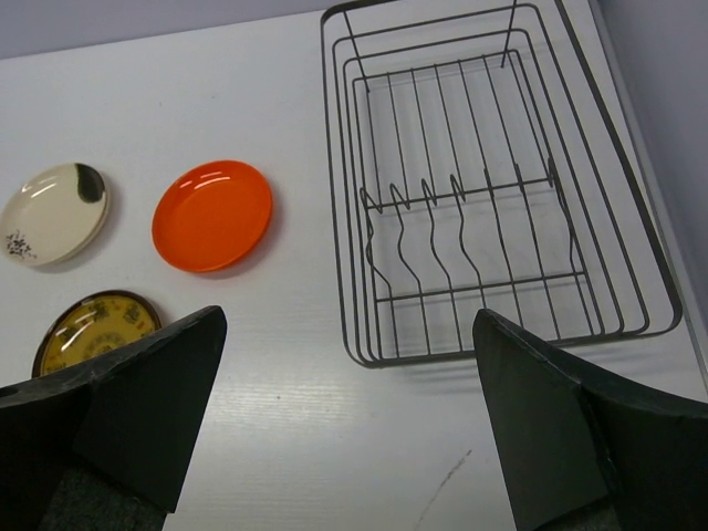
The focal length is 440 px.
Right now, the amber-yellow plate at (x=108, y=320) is 17.7 inches from the gripper tips.
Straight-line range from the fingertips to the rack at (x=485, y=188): 14.9 inches.
